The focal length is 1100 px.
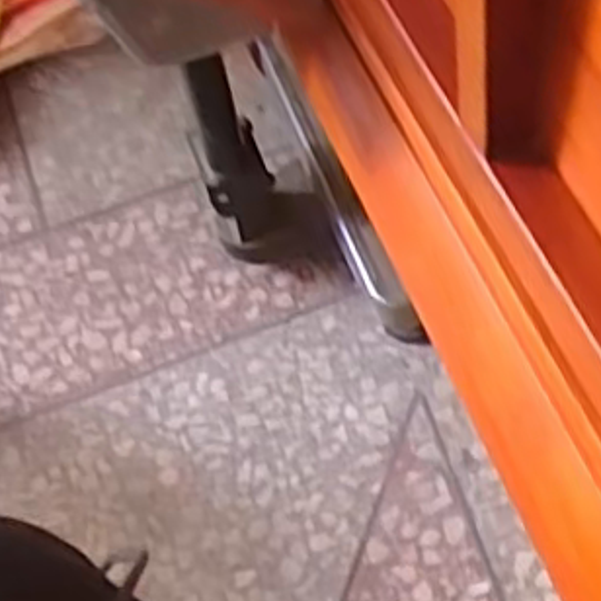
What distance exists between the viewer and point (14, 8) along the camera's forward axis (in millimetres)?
1114

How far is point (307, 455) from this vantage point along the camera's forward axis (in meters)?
0.858

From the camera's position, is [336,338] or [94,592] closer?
[94,592]

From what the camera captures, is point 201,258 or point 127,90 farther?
point 127,90

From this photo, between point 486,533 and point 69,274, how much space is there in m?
0.423

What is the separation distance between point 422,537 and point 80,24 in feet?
1.984

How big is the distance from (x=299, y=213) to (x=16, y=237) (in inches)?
11.23

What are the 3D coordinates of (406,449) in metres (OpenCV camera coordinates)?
(0.081, 0.113, 0.847)

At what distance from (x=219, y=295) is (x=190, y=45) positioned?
35.9 cm

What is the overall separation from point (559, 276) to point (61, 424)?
0.548 m

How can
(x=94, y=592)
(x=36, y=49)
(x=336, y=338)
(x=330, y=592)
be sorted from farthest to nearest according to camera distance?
(x=36, y=49), (x=336, y=338), (x=330, y=592), (x=94, y=592)

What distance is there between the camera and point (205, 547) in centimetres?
83.4

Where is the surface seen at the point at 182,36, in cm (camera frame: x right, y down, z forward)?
(-6.5, -14.6, 60.6)

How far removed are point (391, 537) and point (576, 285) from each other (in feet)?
1.359

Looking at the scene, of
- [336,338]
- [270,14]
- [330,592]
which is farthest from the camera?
[336,338]

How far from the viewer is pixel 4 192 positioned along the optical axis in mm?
1036

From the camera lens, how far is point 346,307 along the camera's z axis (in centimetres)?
91.7

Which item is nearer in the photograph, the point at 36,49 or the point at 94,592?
the point at 94,592

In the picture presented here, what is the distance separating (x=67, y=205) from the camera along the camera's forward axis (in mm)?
1025

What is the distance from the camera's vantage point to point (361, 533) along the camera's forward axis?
82.2 centimetres

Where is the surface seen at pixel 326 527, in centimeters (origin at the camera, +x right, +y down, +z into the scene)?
(2.0, 16.7, 82.9)

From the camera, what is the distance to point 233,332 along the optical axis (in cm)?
92.9

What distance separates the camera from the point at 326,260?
92.9 centimetres
